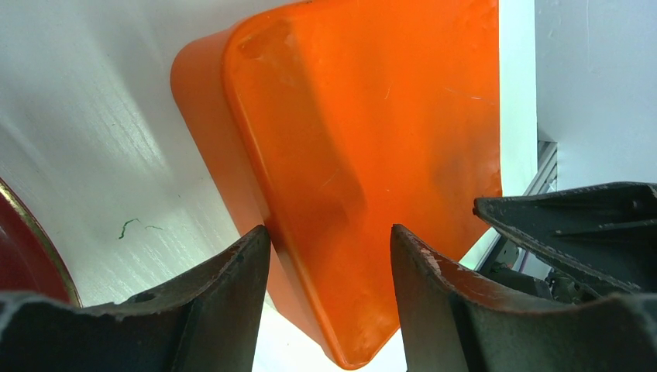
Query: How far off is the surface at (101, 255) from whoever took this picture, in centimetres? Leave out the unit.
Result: 14
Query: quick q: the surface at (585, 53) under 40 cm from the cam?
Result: Nope
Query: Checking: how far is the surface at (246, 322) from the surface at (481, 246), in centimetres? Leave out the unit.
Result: 40
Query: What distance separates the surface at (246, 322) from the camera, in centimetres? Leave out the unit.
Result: 11
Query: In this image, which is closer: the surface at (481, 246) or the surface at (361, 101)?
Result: surface at (361, 101)
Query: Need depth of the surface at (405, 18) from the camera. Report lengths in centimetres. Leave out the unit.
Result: 15
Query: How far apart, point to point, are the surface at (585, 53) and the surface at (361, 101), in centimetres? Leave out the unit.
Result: 52
